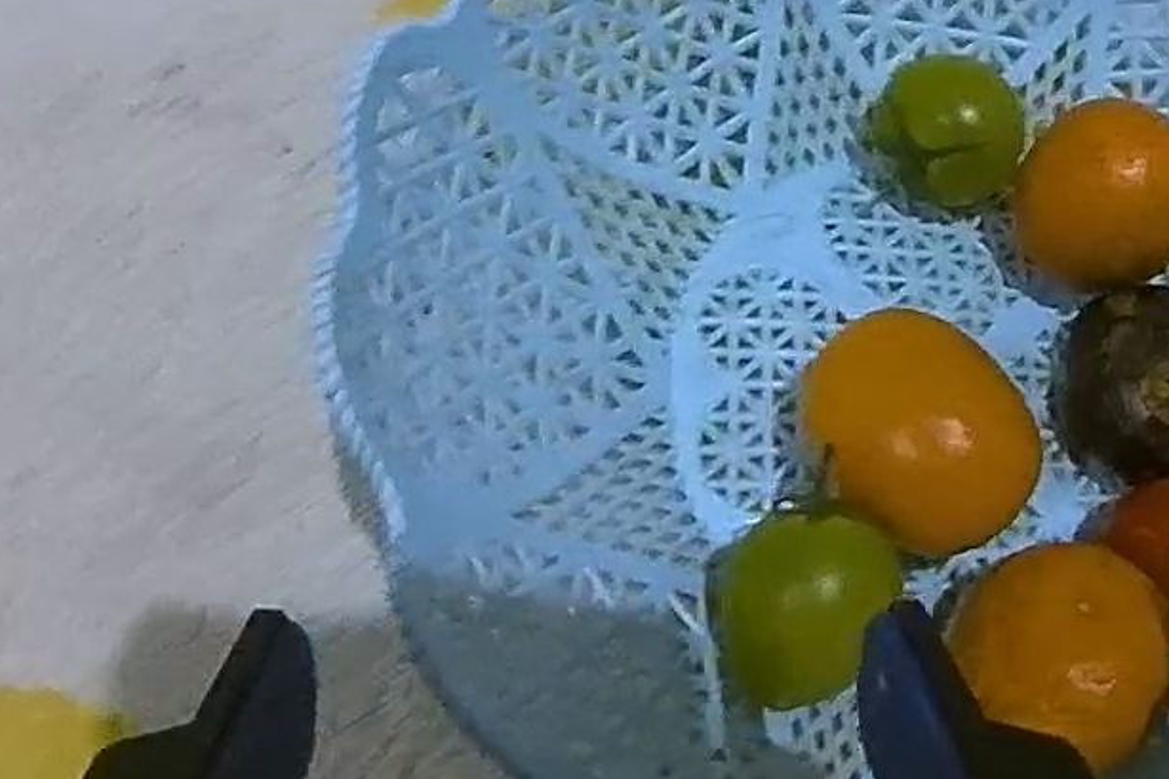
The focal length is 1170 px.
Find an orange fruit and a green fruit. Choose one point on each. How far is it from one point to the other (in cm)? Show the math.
Orange fruit: pixel (920, 425), depth: about 17.2 cm
Green fruit: pixel (804, 581), depth: about 16.6 cm
Gap in the image plane: about 2.9 cm
Depth gap = 17.2 - 16.6 = 0.6 cm
Distance = sqrt(gap in the image plane^2 + depth gap^2) = sqrt(2.9^2 + 0.6^2) = 3.0 cm
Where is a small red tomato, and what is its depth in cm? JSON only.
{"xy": [1164, 530], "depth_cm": 17.8}
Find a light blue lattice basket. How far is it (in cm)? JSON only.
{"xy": [614, 212], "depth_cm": 20.7}
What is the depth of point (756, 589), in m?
0.167
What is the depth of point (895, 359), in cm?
17.7
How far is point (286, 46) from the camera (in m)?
0.229
